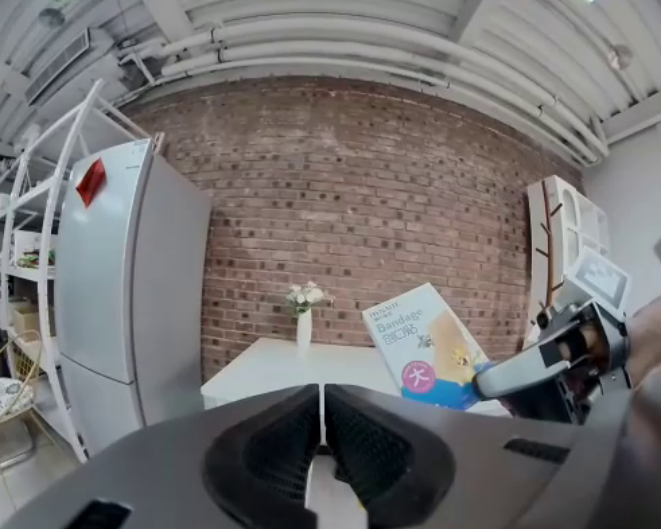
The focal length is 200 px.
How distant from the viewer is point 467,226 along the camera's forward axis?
47.32 inches

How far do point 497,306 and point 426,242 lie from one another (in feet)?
2.29

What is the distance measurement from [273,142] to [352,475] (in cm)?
146.7

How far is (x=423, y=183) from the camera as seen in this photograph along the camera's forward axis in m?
1.21

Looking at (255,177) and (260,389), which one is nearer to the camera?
(260,389)

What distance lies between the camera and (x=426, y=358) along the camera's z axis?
16.5 centimetres

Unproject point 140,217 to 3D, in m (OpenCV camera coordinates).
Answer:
(-0.650, -0.182, 0.548)

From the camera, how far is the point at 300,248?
1127mm

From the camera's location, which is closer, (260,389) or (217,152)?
(260,389)

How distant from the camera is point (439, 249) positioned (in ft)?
3.85

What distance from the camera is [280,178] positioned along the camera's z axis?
1.16 meters

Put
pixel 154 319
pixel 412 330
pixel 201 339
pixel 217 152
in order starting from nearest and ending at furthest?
pixel 412 330 → pixel 154 319 → pixel 201 339 → pixel 217 152

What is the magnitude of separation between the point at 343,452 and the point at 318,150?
137.4cm

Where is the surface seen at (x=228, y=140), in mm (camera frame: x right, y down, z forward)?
(-661, -835, 1176)

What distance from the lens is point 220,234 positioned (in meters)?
1.11

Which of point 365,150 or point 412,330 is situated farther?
point 365,150

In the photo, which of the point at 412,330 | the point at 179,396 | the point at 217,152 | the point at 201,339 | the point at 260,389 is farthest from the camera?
the point at 217,152

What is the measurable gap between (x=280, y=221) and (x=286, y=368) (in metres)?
0.78

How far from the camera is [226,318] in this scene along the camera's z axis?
1.07 m

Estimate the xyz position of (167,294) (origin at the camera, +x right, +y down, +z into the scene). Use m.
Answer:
(-0.693, 0.111, 0.721)

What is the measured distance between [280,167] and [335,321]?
37.84 inches

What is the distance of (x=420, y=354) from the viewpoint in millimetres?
169
